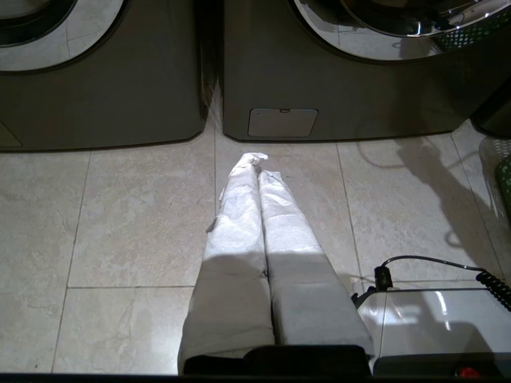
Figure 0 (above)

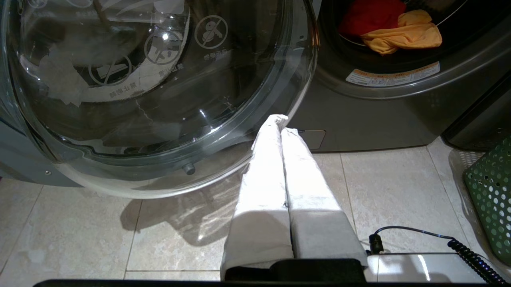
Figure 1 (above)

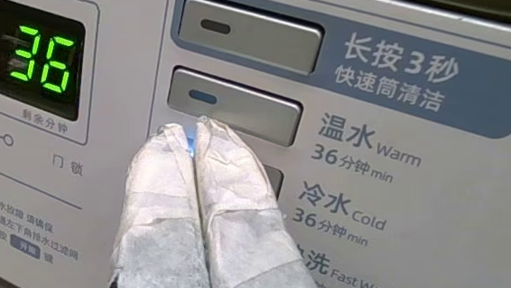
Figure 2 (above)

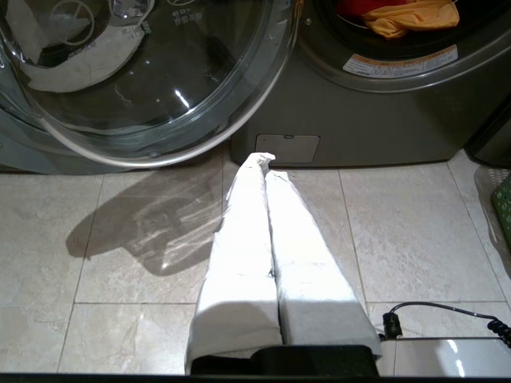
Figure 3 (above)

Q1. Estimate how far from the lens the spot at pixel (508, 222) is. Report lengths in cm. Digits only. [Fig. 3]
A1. 93.6

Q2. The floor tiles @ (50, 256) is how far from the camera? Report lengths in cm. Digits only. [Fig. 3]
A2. 87.0

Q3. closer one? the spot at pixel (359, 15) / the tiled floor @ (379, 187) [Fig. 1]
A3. spot at pixel (359, 15)

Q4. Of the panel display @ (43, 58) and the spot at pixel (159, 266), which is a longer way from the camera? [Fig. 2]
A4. panel display @ (43, 58)

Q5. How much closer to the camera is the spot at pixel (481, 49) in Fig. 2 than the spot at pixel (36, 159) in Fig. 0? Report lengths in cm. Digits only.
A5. 82.7

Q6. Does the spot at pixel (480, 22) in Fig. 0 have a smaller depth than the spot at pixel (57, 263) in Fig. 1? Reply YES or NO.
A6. YES

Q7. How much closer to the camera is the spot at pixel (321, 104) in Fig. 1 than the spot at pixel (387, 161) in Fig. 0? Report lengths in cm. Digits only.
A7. 27.1

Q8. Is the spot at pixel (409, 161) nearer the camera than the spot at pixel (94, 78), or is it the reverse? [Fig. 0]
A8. spot at pixel (94, 78)

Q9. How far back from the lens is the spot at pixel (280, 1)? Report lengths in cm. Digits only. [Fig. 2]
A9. 12.3

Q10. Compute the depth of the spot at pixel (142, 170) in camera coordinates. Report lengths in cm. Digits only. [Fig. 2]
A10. 11.2

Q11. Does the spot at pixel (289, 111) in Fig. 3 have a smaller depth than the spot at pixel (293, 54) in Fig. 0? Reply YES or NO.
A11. NO

